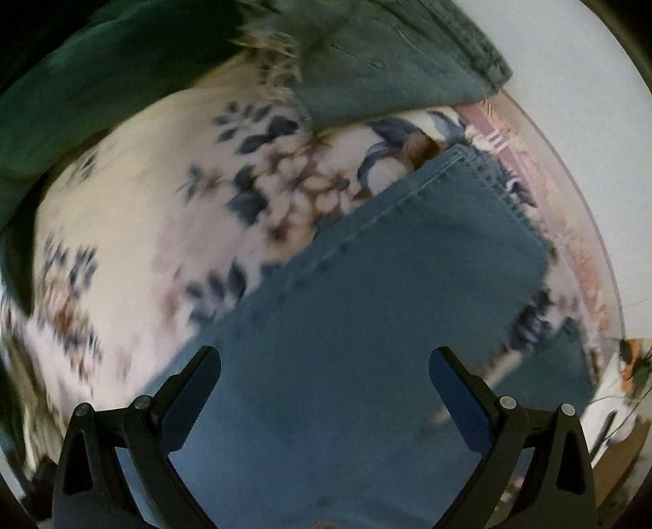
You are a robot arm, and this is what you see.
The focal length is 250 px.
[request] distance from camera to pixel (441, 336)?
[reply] 19.3cm.
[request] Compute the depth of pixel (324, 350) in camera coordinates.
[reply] It's roughly 18.9cm from the lens.
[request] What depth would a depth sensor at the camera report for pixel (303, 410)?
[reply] Roughly 18.5cm from the viewpoint.
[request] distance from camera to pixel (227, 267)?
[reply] About 19.7cm.
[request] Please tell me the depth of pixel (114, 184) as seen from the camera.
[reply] Looks like 18.3cm.
